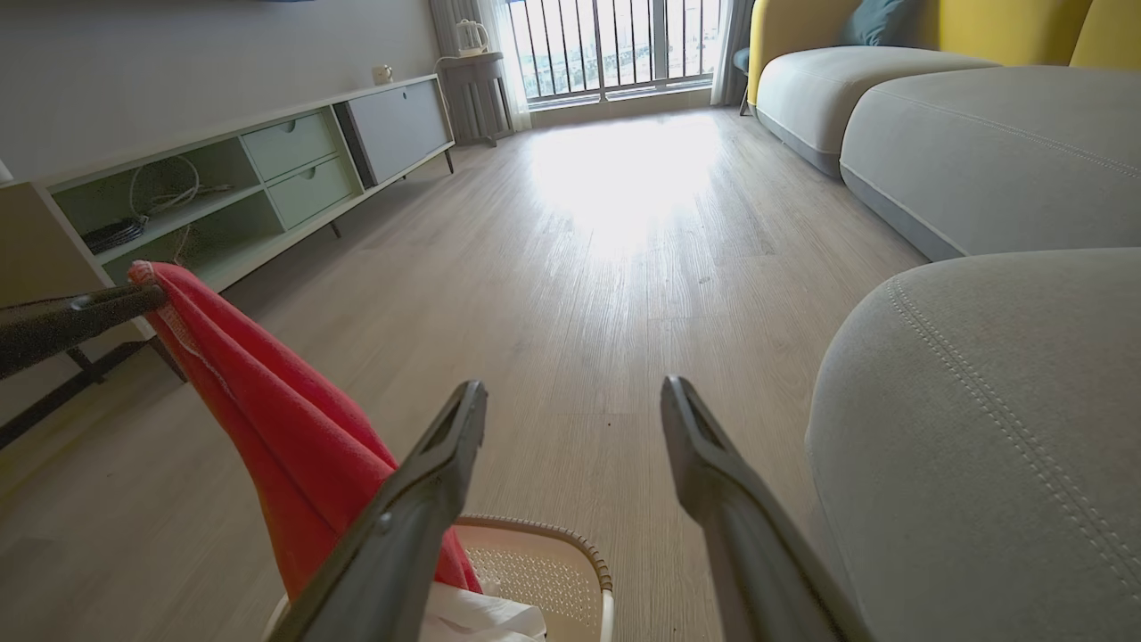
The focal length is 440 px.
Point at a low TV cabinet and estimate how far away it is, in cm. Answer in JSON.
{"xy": [267, 169], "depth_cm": 132.6}
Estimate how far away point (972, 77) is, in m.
1.00
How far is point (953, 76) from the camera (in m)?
1.05
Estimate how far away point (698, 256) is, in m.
1.23
